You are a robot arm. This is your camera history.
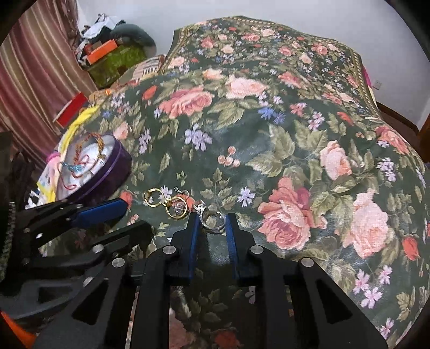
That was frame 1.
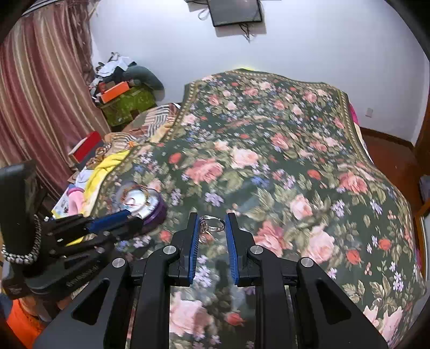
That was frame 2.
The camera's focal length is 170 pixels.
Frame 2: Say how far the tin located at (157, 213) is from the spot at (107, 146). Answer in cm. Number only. 84.4
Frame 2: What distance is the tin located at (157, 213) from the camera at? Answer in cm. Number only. 24.1
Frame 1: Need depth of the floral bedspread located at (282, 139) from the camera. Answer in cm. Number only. 13.3
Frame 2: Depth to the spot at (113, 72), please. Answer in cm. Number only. 112.9
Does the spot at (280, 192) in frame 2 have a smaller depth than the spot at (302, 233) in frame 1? No
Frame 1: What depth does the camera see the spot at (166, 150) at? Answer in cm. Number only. 16.1
